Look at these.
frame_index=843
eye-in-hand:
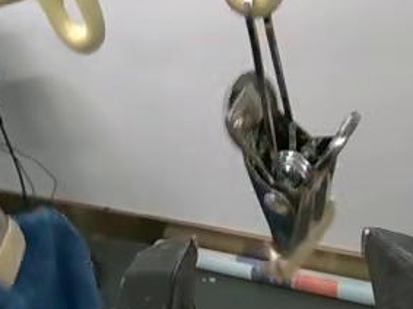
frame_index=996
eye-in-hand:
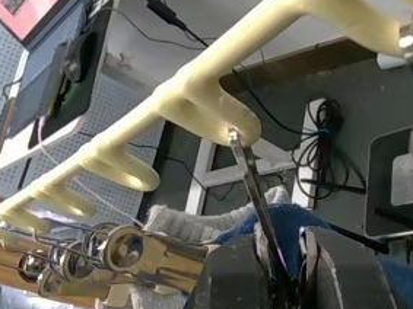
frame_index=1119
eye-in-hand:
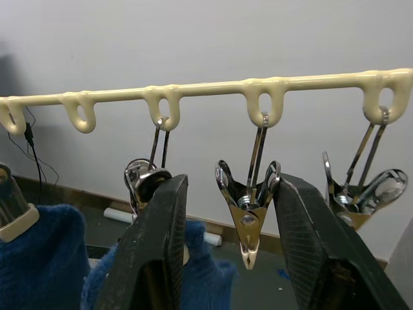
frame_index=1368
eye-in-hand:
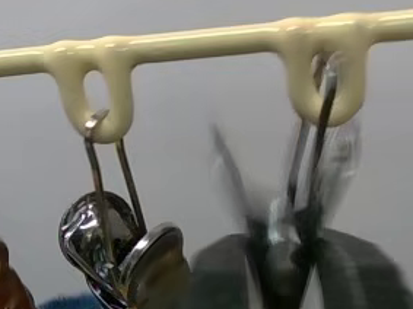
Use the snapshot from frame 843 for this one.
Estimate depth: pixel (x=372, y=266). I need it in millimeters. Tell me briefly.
Depth: 99 mm.
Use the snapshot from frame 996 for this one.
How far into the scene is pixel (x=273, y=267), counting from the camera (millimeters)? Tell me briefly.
Roughly 95 mm from the viewpoint.
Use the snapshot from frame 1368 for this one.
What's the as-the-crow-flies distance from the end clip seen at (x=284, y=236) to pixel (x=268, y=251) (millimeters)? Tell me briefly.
About 4 mm apart.
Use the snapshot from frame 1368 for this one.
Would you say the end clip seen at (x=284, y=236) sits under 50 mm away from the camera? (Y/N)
N
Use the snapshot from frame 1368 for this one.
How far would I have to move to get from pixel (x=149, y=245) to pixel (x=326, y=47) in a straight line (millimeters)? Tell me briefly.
About 55 mm, straight-line.
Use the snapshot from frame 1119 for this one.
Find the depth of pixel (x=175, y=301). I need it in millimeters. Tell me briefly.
Approximately 66 mm.
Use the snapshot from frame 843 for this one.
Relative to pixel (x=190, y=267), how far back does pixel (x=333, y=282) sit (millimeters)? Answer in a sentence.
My estimate is 954 mm.
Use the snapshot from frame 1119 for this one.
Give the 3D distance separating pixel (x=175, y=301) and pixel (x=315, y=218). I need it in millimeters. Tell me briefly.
Best guess: 44 mm.
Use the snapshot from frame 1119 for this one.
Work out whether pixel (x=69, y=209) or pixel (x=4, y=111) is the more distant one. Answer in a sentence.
It's pixel (x=69, y=209).
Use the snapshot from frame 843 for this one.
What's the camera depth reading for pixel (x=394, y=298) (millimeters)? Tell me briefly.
Roughly 87 mm from the viewpoint.
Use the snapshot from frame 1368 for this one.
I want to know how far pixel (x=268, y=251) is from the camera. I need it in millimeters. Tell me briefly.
Looks like 99 mm.
